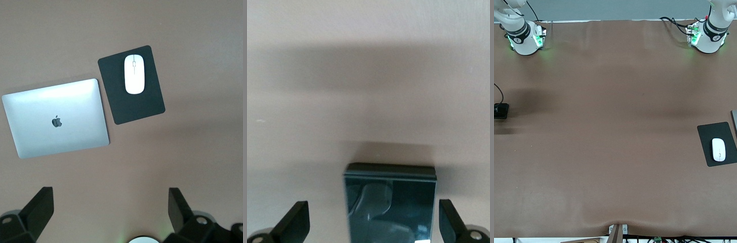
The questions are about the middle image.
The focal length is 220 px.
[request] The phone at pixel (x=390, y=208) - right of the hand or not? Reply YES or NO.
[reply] YES
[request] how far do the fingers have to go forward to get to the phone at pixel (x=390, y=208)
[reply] 1.3 cm along the approach axis.
